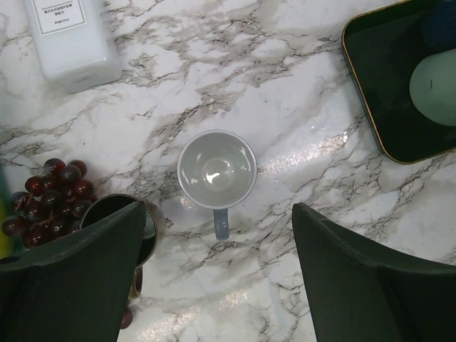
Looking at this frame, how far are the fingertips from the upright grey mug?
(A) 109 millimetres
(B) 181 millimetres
(B) 181 millimetres

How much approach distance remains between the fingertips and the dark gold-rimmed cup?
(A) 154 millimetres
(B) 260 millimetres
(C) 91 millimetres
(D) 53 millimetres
(D) 53 millimetres

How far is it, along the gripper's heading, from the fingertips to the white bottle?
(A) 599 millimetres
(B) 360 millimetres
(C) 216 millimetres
(C) 216 millimetres

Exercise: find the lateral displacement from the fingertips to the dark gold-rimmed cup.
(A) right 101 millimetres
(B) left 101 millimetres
(B) left 101 millimetres

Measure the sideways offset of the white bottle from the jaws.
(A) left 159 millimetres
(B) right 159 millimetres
(A) left 159 millimetres

